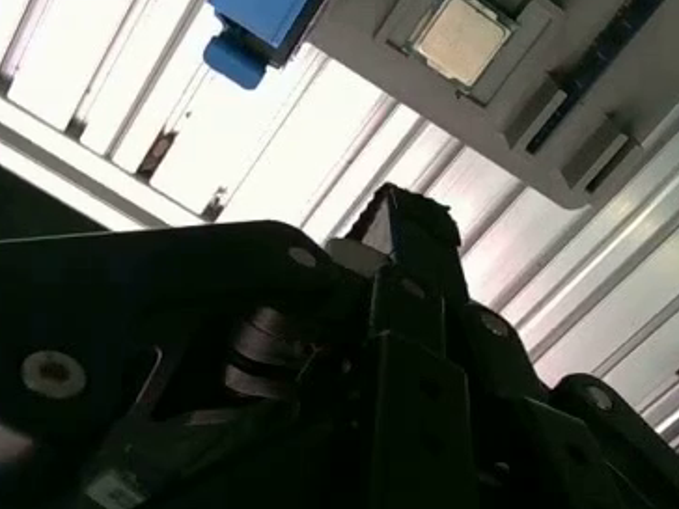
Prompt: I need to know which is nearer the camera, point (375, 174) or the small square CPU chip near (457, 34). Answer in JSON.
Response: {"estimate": "small square CPU chip near (457, 34)"}

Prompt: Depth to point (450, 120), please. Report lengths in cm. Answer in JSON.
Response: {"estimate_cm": 35.8}

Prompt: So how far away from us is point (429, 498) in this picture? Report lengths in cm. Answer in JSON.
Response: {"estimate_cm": 7.4}

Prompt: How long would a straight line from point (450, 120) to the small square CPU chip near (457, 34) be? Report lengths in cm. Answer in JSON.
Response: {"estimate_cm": 4.5}

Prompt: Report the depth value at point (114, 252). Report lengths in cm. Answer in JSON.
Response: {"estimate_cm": 9.5}

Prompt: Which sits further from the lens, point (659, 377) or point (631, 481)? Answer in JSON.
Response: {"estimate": "point (659, 377)"}

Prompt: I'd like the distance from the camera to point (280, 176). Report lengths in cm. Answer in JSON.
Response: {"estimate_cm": 38.8}

